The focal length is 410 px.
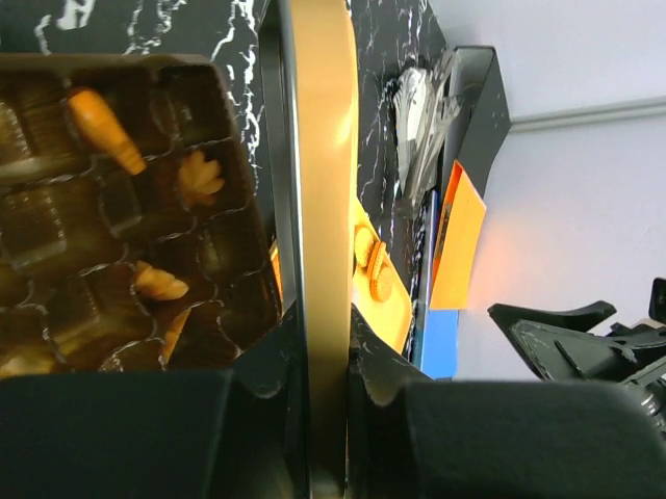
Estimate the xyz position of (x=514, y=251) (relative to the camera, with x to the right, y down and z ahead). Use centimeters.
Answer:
(40.2, -0.5, 90.3)

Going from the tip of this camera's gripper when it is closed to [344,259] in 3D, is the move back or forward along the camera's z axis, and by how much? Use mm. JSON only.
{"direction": "back", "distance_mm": 74}

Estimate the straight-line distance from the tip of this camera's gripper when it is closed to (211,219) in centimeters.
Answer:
12.7

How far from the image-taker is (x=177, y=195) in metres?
0.23

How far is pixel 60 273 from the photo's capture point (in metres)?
0.20

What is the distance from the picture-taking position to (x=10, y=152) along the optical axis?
188 mm

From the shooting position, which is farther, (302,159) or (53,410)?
(302,159)

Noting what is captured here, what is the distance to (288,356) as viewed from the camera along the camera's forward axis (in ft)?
0.29

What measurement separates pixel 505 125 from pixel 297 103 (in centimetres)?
96.6

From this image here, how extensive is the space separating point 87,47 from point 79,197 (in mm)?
95

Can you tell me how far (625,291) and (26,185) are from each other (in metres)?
0.93

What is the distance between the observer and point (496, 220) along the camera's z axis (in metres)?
0.94

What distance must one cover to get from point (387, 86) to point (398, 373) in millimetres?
538

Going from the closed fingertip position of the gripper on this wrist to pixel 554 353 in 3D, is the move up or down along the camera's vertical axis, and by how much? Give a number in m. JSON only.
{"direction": "down", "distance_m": 0.063}

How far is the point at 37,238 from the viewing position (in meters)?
0.19

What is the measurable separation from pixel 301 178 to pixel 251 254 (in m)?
0.21

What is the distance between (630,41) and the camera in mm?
681

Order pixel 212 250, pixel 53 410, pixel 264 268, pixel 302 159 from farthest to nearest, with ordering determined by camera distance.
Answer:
pixel 264 268, pixel 212 250, pixel 302 159, pixel 53 410

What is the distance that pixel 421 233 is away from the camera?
672mm

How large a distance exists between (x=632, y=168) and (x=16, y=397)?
102.5cm

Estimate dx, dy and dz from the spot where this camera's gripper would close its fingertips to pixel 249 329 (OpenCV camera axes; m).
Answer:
(-0.056, 0.032, 0.127)

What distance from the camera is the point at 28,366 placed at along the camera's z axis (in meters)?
0.18

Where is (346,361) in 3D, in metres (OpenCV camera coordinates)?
(0.002, 0.023, 0.085)

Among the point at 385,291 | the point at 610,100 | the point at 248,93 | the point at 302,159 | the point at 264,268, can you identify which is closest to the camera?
the point at 302,159

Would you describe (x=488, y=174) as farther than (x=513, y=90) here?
Yes

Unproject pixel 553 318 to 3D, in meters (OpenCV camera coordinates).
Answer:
(0.214, 0.064, 0.395)

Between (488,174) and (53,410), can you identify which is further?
(488,174)
